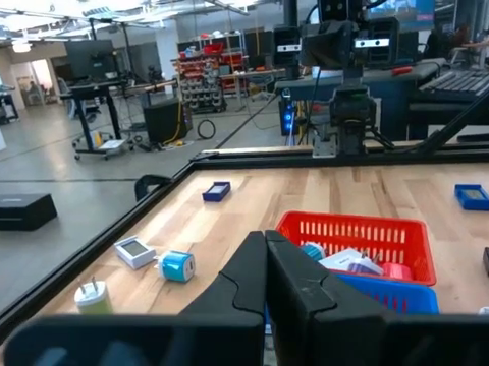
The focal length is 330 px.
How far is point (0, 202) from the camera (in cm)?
264.4
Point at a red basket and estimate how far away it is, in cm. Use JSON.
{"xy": [392, 238], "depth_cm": 36.5}
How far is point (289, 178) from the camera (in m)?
0.67
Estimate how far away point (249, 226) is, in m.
0.51
